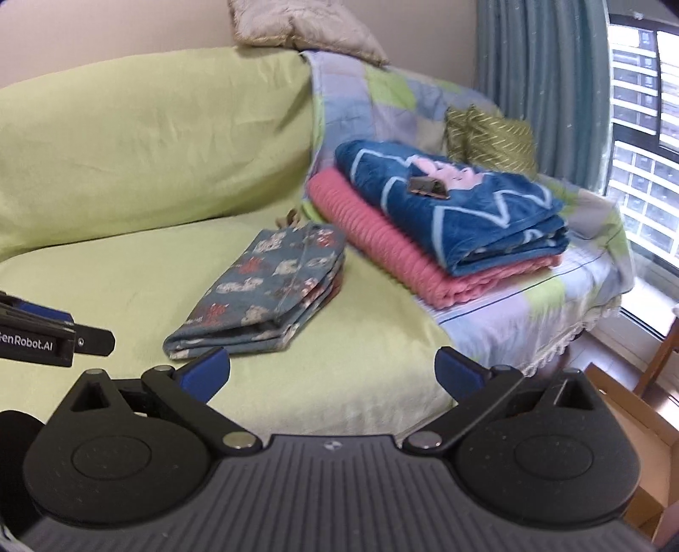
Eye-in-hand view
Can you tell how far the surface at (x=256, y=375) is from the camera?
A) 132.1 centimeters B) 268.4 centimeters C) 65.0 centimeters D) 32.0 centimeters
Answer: D) 32.0 centimeters
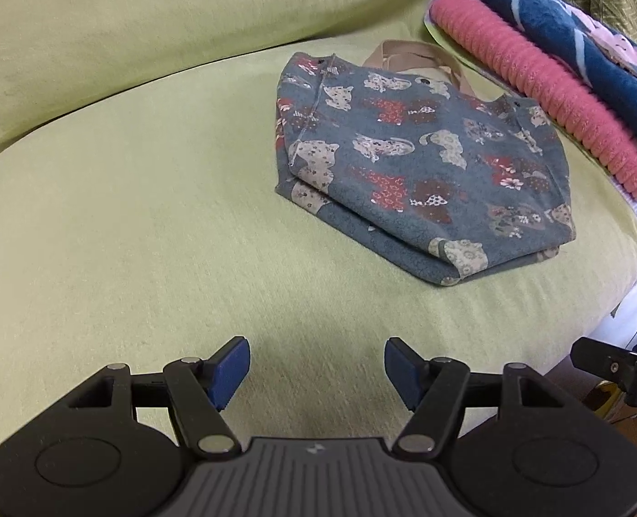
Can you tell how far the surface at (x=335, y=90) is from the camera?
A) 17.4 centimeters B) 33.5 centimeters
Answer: B) 33.5 centimeters
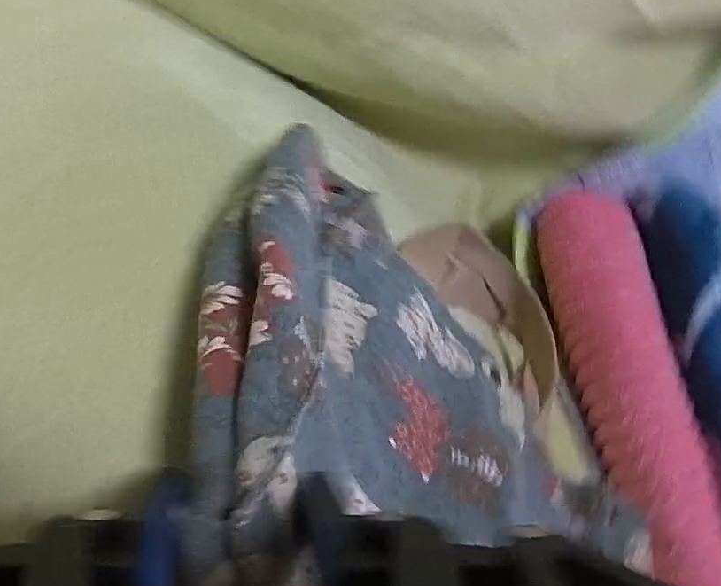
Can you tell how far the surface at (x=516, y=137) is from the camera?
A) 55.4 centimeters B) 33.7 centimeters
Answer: A) 55.4 centimeters
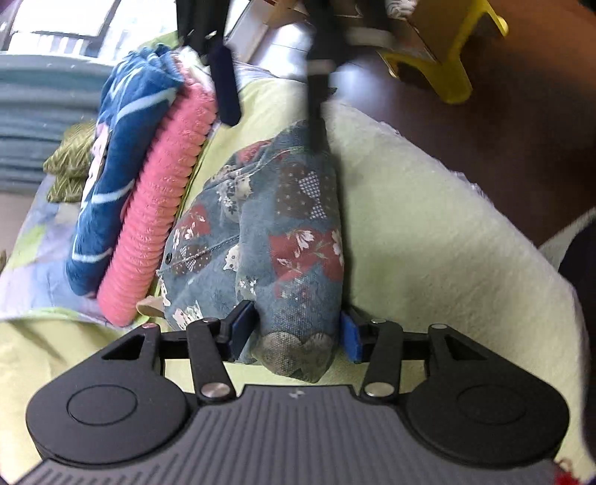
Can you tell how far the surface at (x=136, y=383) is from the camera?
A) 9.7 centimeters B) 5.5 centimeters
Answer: B) 5.5 centimeters
